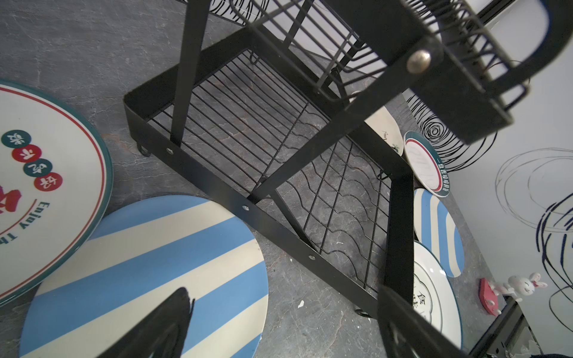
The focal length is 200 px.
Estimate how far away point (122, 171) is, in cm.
22.9
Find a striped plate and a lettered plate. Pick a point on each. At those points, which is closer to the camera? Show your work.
Striped plate: pixel (170, 242), depth ≈ 22.5 cm
Lettered plate: pixel (426, 164), depth ≈ 59.9 cm
Comparison: 22.5 < 59.9
Answer: striped plate
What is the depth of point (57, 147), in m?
0.202
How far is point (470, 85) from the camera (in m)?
0.084
